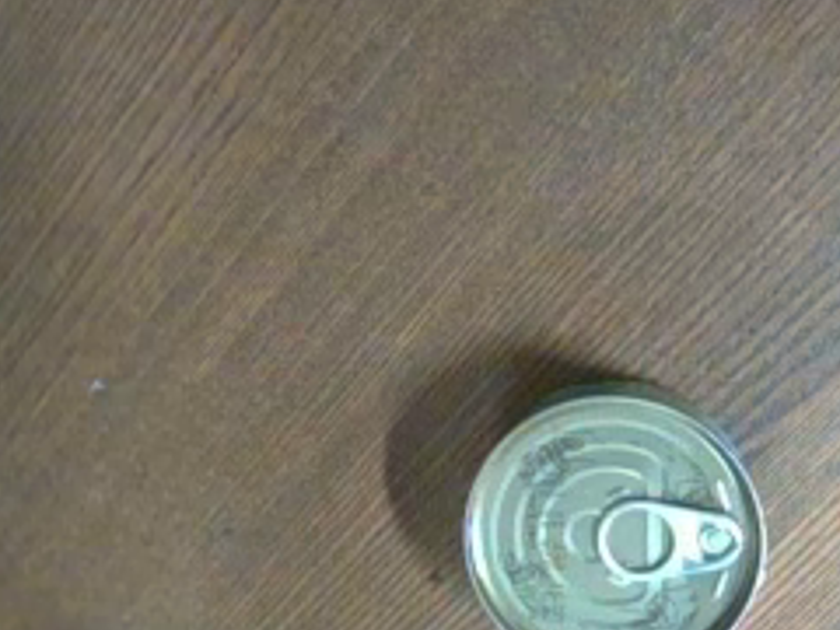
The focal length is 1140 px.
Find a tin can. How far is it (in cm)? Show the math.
Pixel: (614, 526)
Opposite edges: (492, 452), (739, 617)
Apparent span = sqrt((739 - 492)**2 + (617 - 452)**2) = 297 px
Actual span ~ 7.5 cm
Distance = focal length * actual span / apparent span = 1140 * 7.5 / 297 = 28.8 cm
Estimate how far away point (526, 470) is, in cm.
29.2
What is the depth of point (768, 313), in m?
0.304
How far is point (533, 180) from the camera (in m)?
0.311
